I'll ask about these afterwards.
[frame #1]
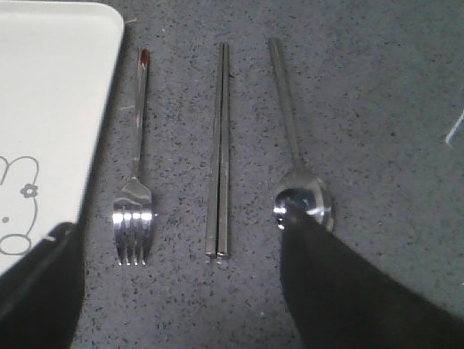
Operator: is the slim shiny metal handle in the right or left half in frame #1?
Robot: left
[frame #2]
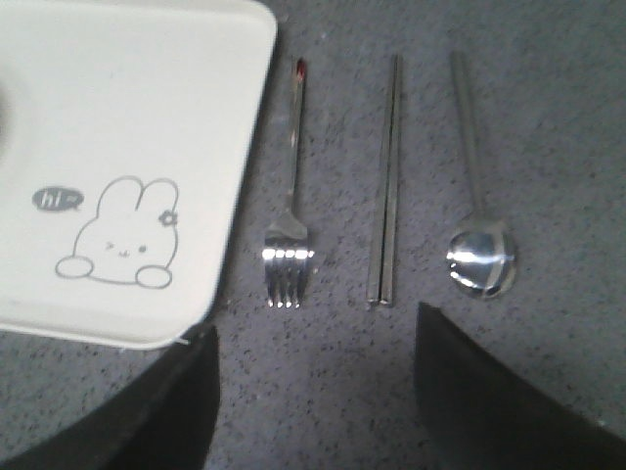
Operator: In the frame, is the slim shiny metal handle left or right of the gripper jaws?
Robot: right
